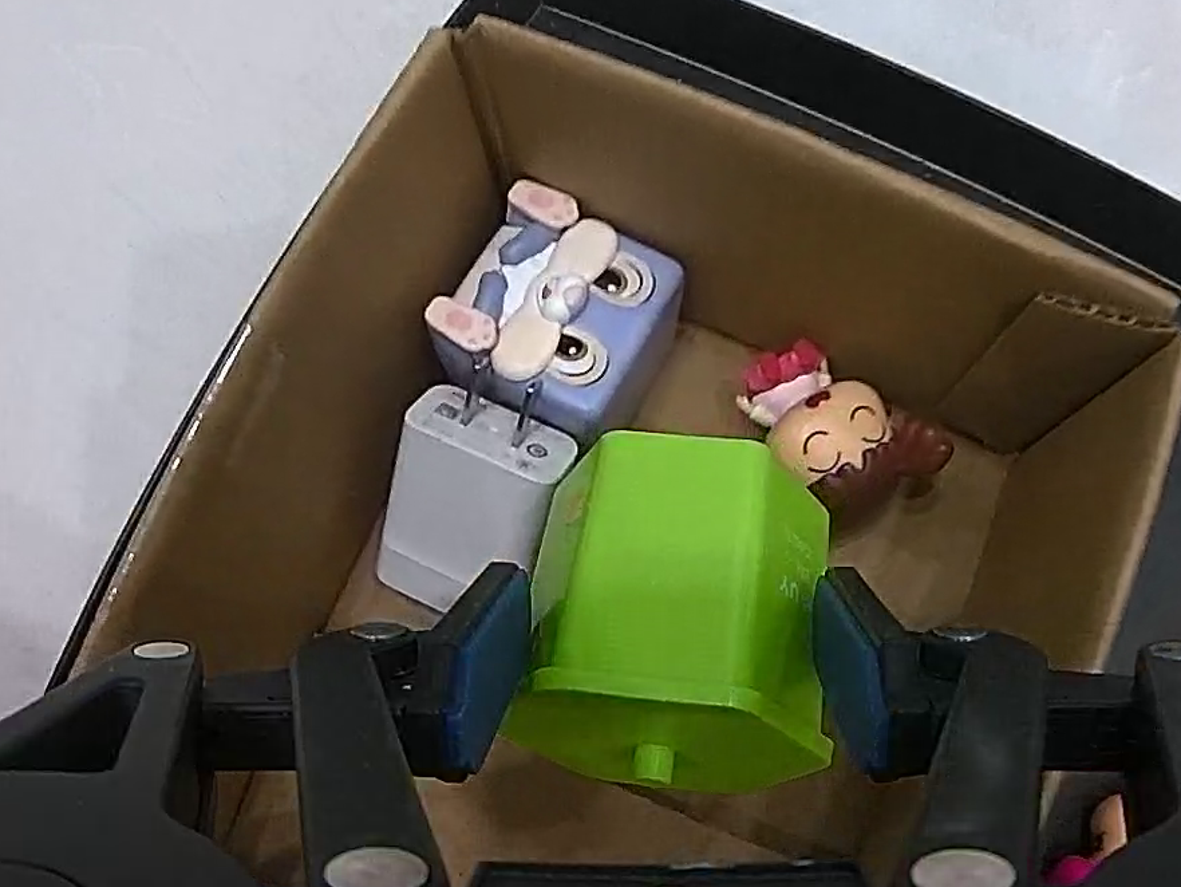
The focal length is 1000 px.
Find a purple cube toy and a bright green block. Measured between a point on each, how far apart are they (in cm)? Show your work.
Purple cube toy: at (557, 320), depth ≈ 21.9 cm
Bright green block: at (683, 603), depth ≈ 13.3 cm
Difference in the image plane ≈ 4.9 cm
Depth difference = 21.9 - 13.3 = 8.6 cm
Total distance = √(difference in the image plane² + depth difference²) = √(4.9² + 8.6²) = 9.9 cm
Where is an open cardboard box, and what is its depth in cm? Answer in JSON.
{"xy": [1086, 509], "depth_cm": 17.7}
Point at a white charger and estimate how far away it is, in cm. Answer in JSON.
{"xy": [470, 495], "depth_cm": 21.3}
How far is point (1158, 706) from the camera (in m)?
0.076
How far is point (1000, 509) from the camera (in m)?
0.238
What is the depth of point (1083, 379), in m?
0.195
